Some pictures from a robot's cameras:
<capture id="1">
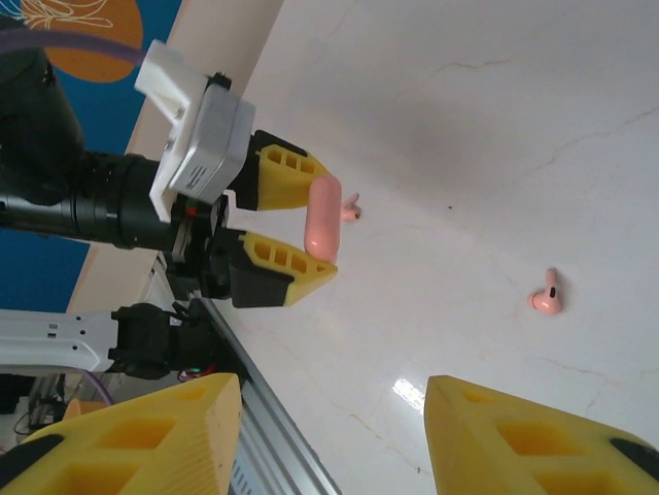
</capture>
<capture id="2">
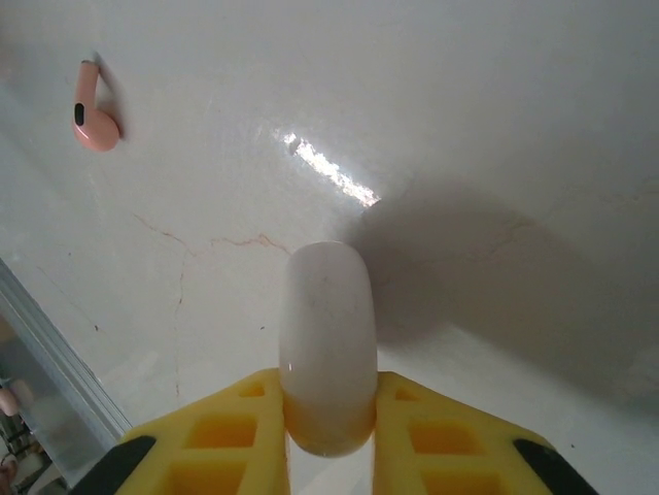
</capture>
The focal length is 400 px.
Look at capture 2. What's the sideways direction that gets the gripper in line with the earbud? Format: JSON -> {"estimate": "left"}
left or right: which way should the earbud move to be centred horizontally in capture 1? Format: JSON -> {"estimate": "left"}
